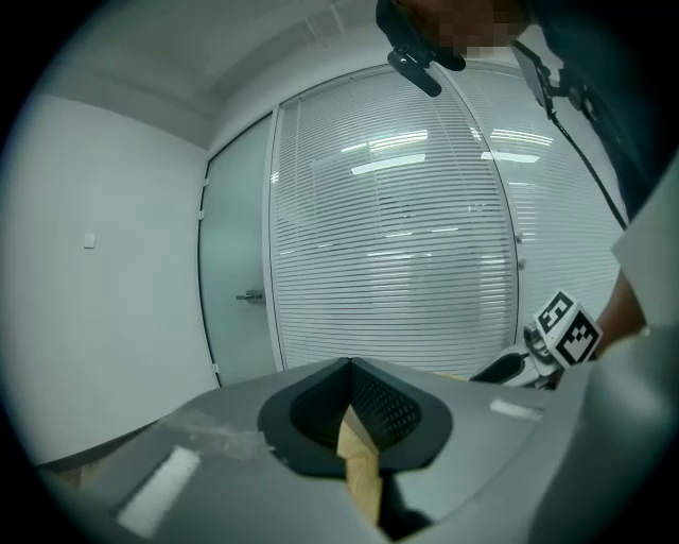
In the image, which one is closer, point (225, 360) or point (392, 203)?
point (392, 203)

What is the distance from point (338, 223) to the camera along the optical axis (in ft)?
2.19

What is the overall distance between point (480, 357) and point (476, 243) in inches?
17.35

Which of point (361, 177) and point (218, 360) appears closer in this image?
point (361, 177)

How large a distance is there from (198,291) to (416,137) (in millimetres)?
1810

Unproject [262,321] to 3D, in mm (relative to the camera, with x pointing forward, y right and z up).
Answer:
(828, -450, -271)

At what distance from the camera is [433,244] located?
542 millimetres

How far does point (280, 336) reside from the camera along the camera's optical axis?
30.33 inches

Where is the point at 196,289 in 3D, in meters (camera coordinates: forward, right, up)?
(1.084, -1.240, -0.138)

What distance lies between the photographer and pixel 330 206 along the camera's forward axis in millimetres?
680

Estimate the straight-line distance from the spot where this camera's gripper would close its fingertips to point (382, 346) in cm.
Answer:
57.1

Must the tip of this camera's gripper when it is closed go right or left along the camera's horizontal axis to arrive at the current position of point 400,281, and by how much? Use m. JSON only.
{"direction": "right", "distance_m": 0.212}

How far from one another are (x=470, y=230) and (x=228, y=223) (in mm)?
1347

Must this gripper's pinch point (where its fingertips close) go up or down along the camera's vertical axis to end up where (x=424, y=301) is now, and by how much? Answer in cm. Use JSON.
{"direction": "down", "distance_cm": 5.0}

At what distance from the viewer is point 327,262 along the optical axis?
0.69 meters

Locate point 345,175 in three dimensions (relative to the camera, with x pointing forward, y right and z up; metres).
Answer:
(0.656, 0.013, 0.440)

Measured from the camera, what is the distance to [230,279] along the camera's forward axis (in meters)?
0.93

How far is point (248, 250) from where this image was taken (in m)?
0.86

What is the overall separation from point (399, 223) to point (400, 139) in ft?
1.33

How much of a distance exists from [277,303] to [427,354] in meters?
0.72

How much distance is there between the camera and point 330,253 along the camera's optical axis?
68.0 cm

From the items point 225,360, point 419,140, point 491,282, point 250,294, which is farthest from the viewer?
point 225,360

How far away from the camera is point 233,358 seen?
96.6 cm

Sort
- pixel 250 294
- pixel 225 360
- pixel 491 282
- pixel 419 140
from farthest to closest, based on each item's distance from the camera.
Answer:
pixel 225 360, pixel 250 294, pixel 419 140, pixel 491 282

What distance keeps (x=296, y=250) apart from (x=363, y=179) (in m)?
0.44

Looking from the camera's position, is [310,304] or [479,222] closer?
[479,222]

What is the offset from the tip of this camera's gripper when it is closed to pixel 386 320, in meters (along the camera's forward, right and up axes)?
(0.490, 0.166, -0.131)
